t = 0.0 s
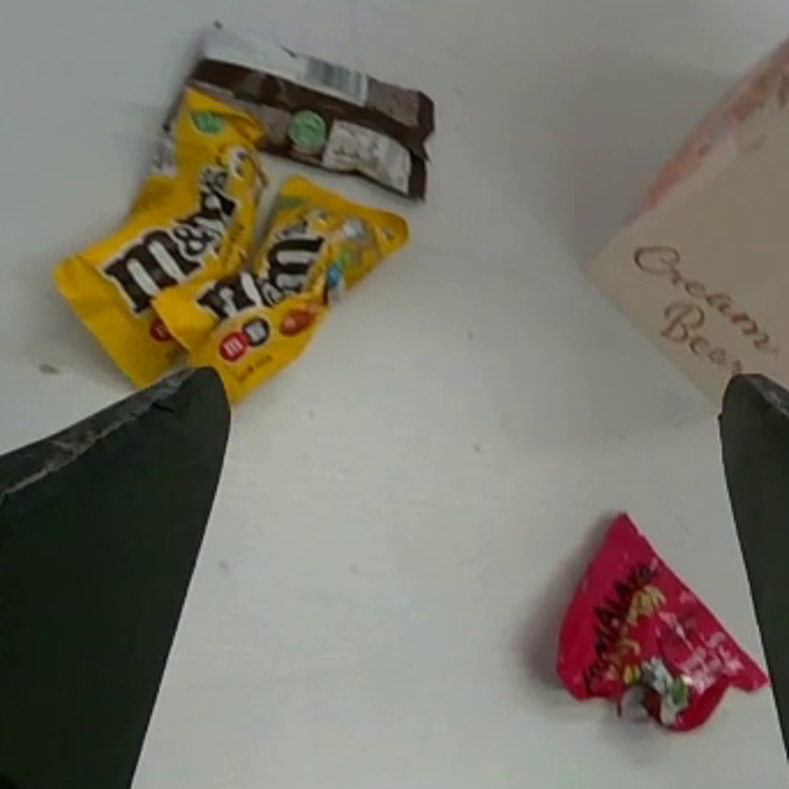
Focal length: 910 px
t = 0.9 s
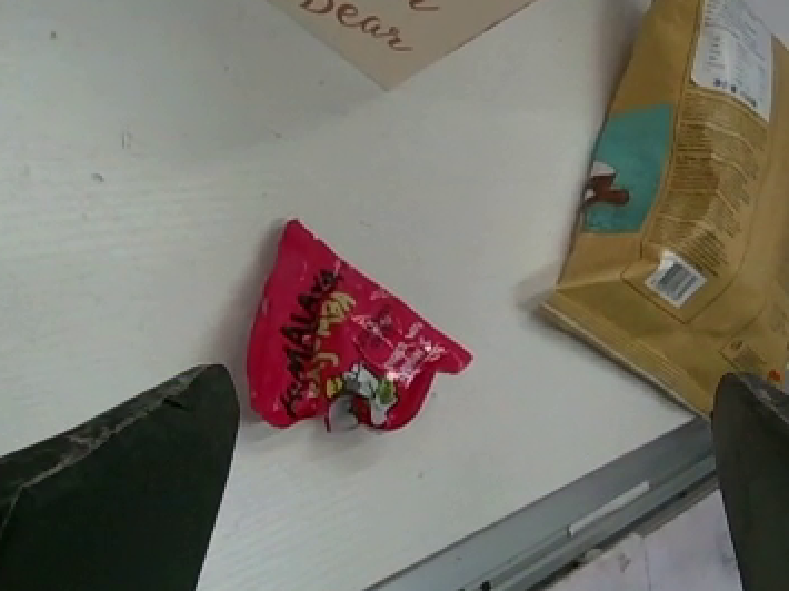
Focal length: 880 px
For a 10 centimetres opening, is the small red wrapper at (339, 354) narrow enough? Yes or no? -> Yes.
